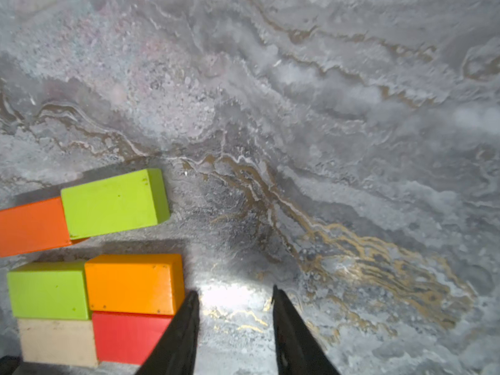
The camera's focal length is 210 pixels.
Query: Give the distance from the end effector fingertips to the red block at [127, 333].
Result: roughly 80mm
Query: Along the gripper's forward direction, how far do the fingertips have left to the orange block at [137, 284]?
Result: roughly 21mm
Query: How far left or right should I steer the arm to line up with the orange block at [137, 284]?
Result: 58mm left
